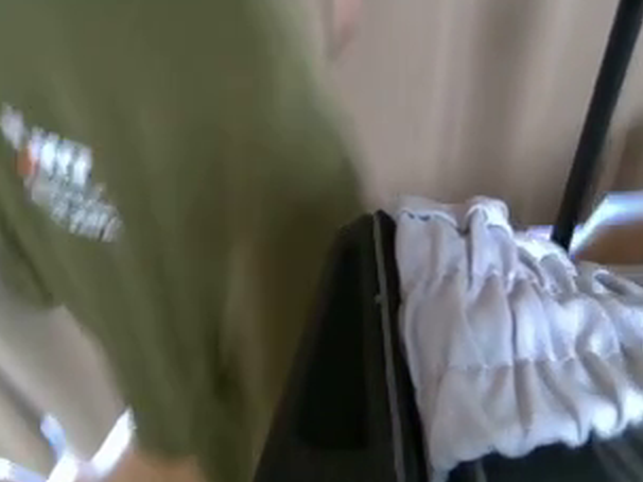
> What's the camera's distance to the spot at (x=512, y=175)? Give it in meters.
1.064 m
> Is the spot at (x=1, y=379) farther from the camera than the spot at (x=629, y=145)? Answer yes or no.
no
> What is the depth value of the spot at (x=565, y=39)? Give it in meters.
0.909 m
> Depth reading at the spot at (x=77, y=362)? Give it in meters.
0.922 m
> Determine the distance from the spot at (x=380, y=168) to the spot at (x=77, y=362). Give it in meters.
0.478 m
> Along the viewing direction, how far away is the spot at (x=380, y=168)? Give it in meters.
0.924 m
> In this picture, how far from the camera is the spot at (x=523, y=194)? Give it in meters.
1.114 m
